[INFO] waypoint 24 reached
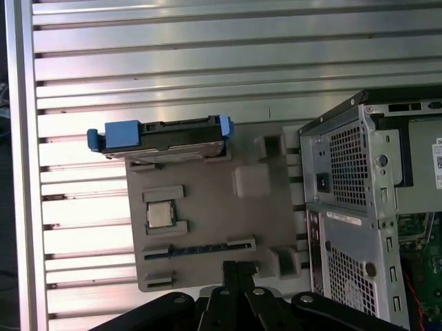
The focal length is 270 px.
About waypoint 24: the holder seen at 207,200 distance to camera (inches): 14.5
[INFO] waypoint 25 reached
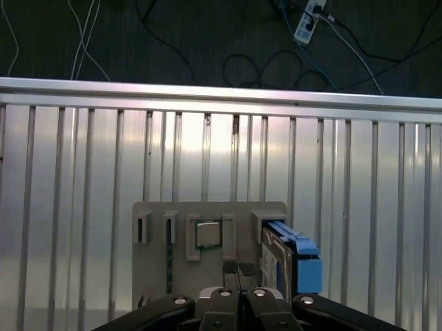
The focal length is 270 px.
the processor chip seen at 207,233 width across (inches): 1.3
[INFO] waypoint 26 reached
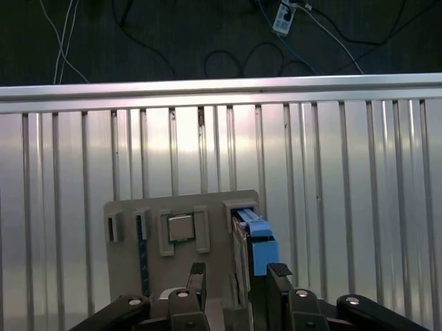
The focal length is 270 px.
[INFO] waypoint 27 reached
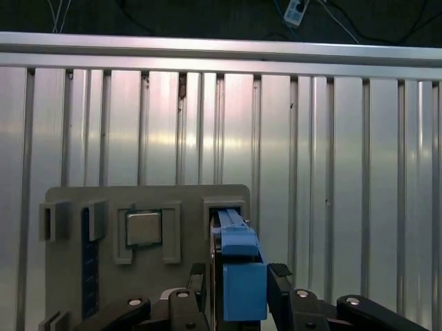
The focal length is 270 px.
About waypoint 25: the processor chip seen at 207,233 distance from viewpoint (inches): 14.1
